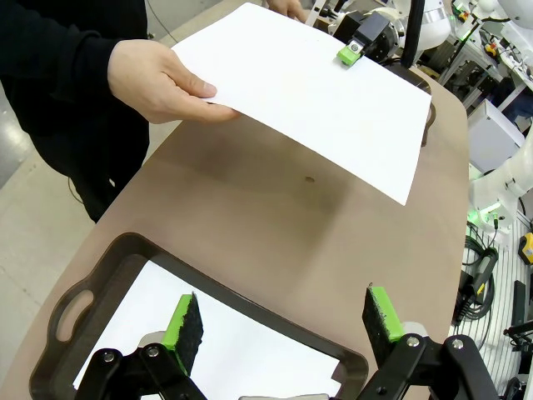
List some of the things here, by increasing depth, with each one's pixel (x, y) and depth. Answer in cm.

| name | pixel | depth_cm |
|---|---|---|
| dark brown tray | [53, 376] | 27.7 |
| white box | [493, 137] | 169.9 |

